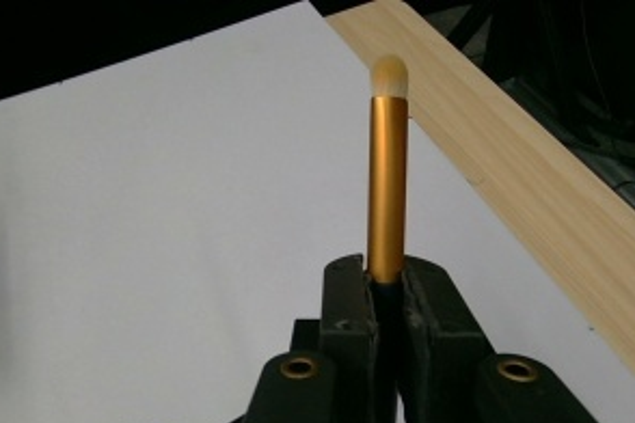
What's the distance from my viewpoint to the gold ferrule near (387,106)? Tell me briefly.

Relative to the camera, the gold ferrule near (387,106) sits at a depth of 9.1cm.

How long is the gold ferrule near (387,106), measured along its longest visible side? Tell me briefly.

Tip to tip, the gold ferrule near (387,106) measures about 3.7cm.

